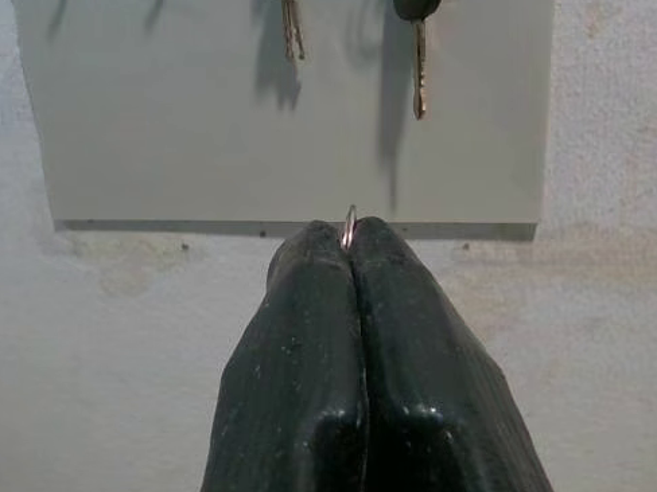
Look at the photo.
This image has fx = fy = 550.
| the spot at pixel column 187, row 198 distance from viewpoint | 32 centimetres |
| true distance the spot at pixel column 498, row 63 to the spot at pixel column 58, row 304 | 32 centimetres |
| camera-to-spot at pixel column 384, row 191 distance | 30 centimetres |
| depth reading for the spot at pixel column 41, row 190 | 34 centimetres |
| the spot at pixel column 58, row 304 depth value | 37 centimetres |
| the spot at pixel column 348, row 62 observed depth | 27 centimetres |
